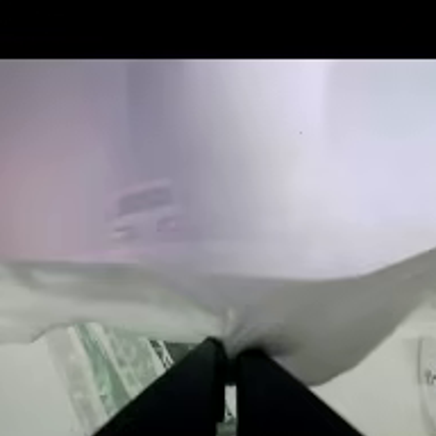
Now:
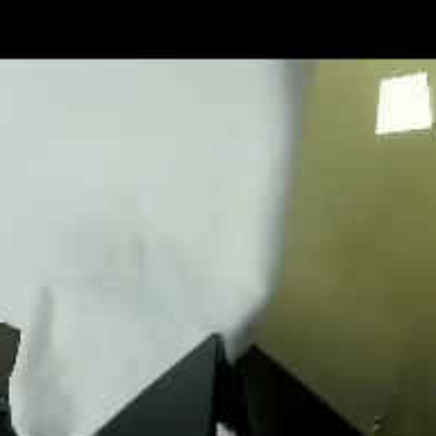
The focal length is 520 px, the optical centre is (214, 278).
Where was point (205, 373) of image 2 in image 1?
on the gripper
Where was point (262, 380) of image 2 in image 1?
on the gripper
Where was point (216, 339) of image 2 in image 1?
on the gripper
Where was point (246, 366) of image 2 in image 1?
on the gripper
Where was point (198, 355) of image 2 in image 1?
on the gripper
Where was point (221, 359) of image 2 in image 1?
on the gripper
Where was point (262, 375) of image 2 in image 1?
on the gripper
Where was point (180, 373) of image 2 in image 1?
on the gripper
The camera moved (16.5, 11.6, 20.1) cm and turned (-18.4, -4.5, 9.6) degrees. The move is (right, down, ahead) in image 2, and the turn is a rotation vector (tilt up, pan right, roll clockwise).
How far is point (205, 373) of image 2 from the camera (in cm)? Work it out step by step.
Match in image 1: it moves with the camera, so can't triangulate
Depth by eye ~ 13.2 cm
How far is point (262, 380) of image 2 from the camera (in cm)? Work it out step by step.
Match in image 1: it moves with the camera, so can't triangulate
Depth by eye ~ 12.7 cm
